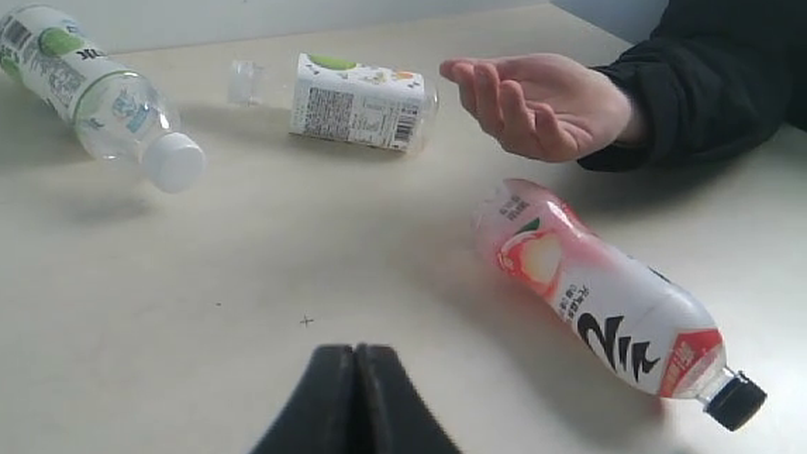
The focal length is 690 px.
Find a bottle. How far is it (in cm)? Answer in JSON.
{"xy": [123, 121], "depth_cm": 49.5}
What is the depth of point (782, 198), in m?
0.682
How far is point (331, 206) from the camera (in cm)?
53.6
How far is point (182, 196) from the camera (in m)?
0.513
